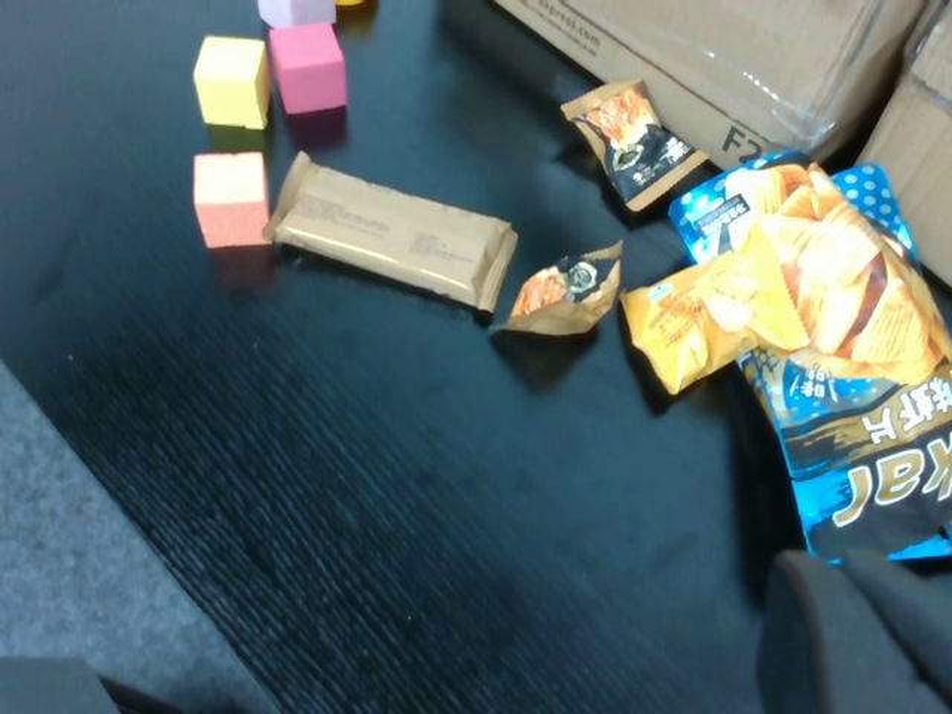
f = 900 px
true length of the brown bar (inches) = 5.3
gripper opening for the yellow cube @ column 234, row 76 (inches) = 1.9
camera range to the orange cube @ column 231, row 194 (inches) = 19.0
